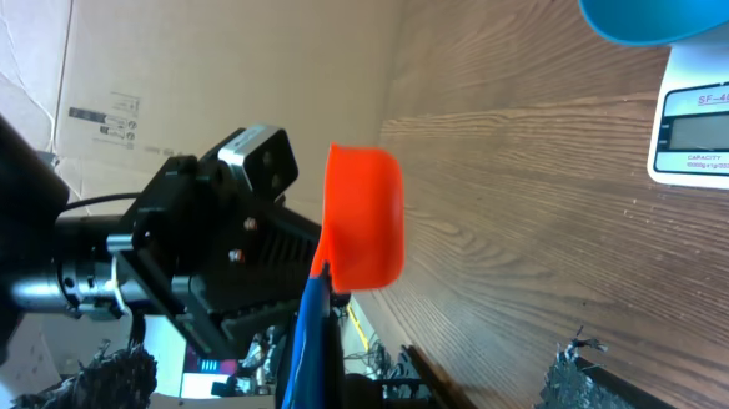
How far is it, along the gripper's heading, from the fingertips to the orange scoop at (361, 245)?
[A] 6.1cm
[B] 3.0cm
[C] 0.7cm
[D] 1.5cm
A
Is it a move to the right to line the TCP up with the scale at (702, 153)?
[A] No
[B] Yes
B
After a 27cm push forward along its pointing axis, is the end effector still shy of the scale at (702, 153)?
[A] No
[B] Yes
A
